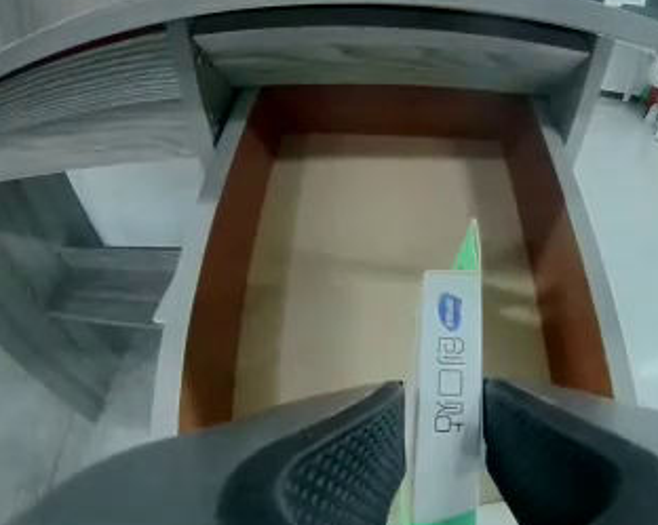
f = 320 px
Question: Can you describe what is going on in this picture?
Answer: A gripper holds a slim white and green box with a blue logo above an open, empty drawer in a grey piece of furniture.

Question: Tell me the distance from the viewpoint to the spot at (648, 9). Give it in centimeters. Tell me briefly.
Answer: 117.0 centimetres or so.

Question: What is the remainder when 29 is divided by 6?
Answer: Five

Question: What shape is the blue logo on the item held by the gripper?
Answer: The blue logo is roughly oval.

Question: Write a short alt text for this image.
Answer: Gripper holding a narrow white and green box over an open drawer with reddish-brown sides.

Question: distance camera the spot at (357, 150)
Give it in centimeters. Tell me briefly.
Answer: Somewhere near 23.3 centimetres.

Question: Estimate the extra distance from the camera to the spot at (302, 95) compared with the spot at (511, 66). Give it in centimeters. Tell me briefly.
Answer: Looks like 8.0 centimetres.

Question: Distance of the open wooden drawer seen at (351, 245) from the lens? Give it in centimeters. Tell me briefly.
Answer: That's 20.2 centimetres.

